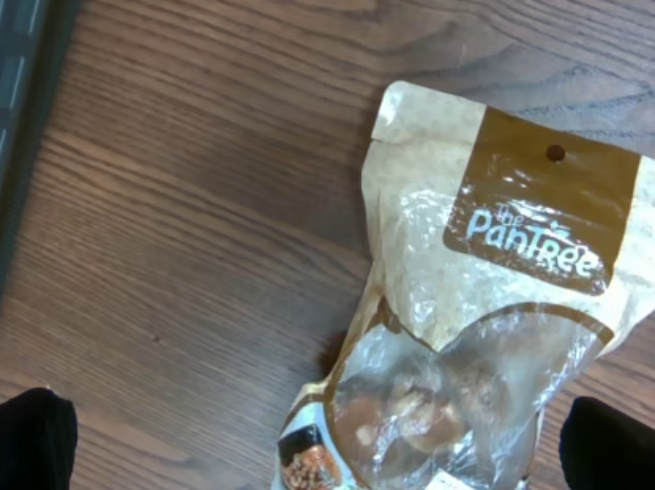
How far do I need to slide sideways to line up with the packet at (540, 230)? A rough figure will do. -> Something like 9 cm right.
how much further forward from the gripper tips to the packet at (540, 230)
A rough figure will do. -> I'd say 12 cm.
